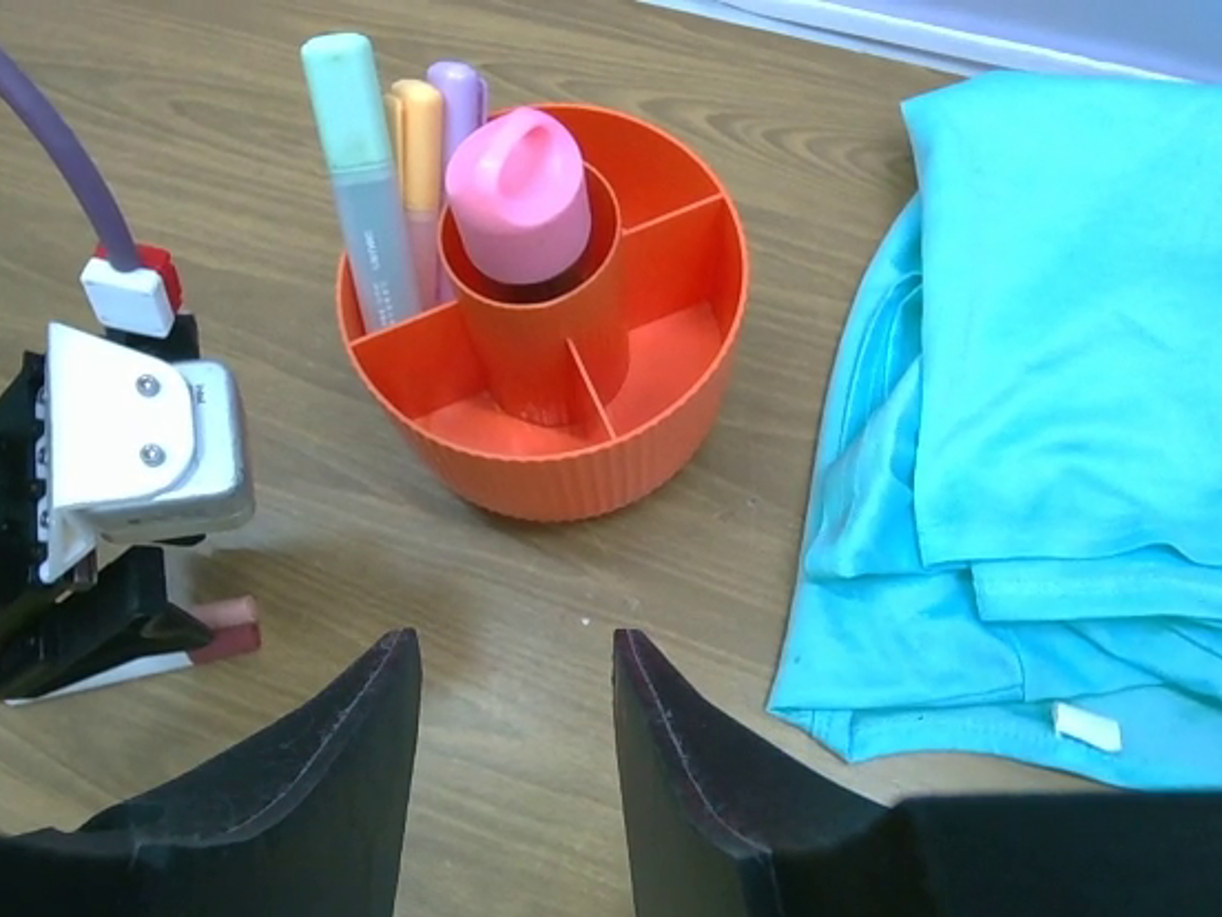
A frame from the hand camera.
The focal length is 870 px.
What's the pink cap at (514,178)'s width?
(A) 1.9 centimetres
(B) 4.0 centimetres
(B)
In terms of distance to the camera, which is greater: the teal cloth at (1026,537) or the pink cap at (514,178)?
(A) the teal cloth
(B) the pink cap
(A)
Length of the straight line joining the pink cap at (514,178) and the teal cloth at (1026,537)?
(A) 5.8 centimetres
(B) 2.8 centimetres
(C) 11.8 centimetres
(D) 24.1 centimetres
(D)
